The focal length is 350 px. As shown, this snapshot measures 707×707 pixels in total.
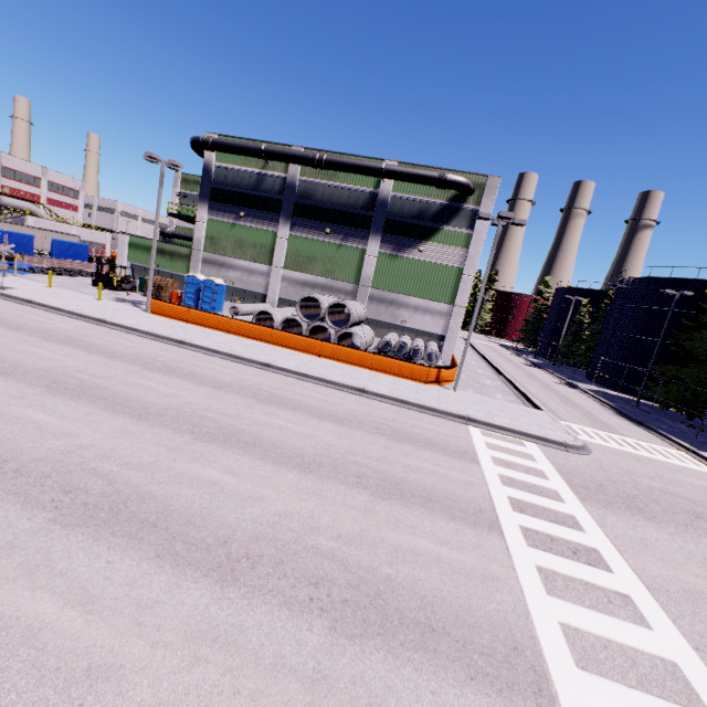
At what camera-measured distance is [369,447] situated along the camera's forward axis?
11.4 metres

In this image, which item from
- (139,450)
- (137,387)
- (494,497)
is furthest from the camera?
(137,387)

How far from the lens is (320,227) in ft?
98.8

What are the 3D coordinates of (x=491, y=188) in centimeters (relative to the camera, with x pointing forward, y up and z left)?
(2686, 1255, -1045)

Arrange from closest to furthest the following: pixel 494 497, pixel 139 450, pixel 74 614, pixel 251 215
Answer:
pixel 74 614 → pixel 139 450 → pixel 494 497 → pixel 251 215

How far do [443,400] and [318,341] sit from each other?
27.2ft

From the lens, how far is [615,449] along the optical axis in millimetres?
17172

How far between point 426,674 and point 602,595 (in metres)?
4.55

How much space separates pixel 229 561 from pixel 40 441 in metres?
5.68

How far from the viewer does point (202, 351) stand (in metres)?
18.2

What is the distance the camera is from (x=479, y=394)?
73.9ft

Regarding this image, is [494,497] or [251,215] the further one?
[251,215]

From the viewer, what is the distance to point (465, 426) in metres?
15.6

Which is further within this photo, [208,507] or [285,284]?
[285,284]

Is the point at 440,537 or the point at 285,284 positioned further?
the point at 285,284

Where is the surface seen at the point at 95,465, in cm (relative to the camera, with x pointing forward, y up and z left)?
(763, -242, 557)

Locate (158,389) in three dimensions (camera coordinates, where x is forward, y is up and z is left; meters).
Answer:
(12.40, -1.26, 6.84)

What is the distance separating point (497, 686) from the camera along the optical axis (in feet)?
15.9

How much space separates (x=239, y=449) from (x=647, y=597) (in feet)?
32.0

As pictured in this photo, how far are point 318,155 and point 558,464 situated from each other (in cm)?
2654

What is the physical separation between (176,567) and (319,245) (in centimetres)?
2777

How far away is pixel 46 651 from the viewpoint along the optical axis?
415 cm

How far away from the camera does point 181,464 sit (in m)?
8.34
